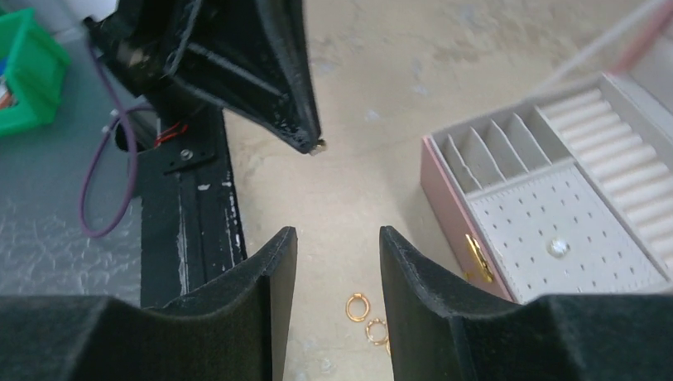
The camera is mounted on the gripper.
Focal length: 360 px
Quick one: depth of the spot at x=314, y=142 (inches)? 7.9 in
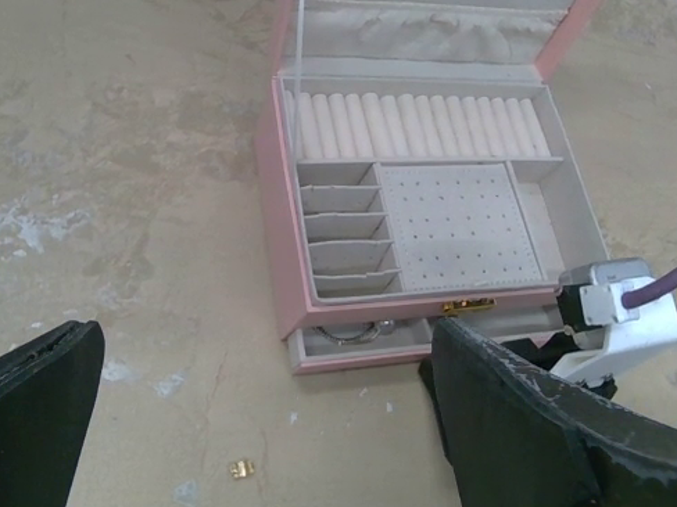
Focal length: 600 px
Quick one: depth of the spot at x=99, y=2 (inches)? 19.1 in
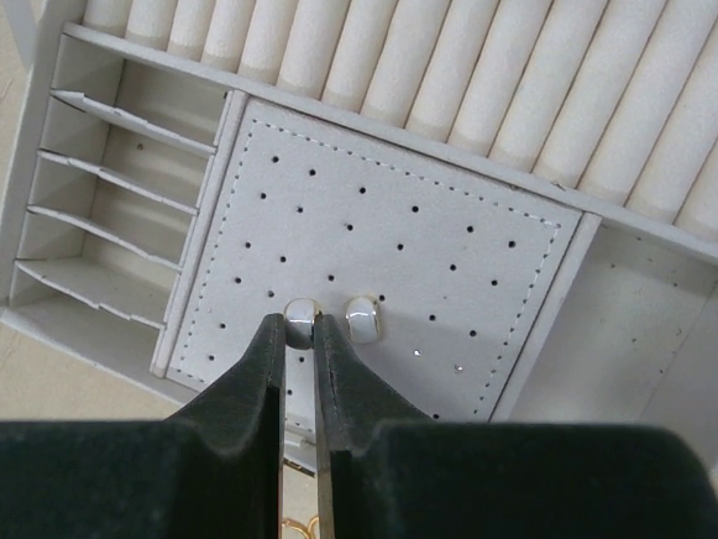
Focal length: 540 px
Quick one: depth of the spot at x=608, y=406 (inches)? 7.5 in
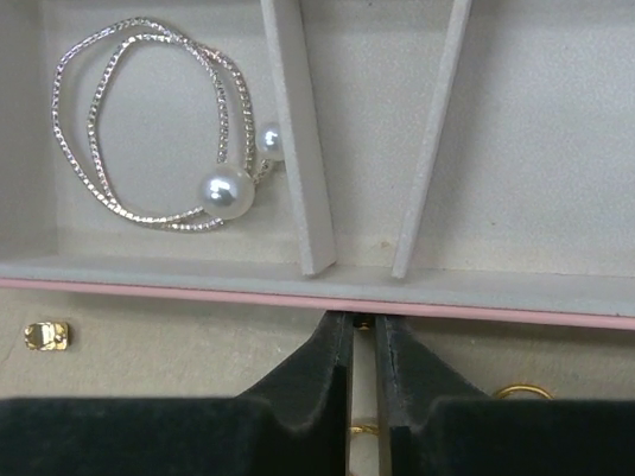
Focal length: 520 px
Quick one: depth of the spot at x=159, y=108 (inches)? 6.4 in
